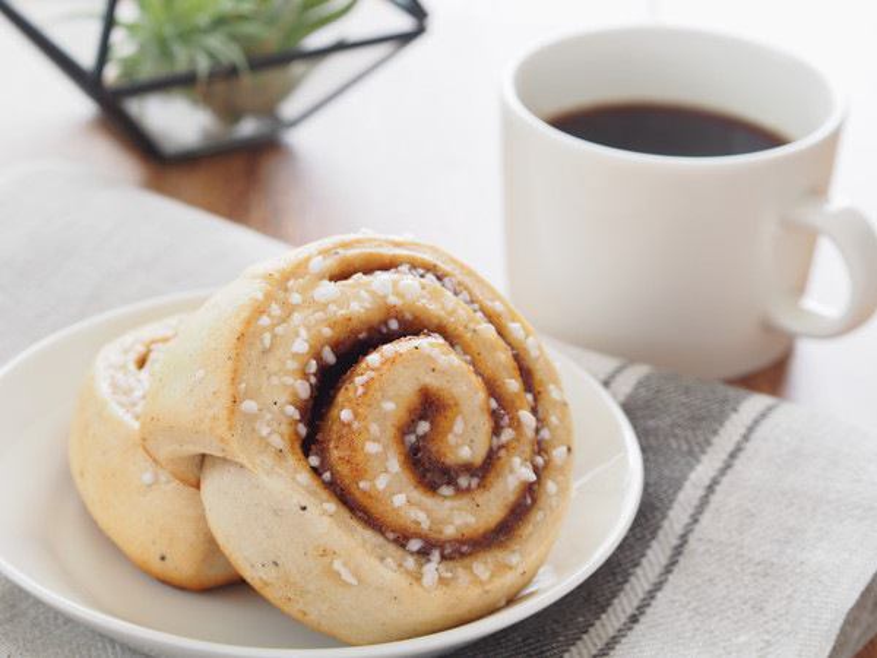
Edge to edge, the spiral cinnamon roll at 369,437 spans 93 mm.
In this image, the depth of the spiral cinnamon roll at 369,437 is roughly 440 mm.
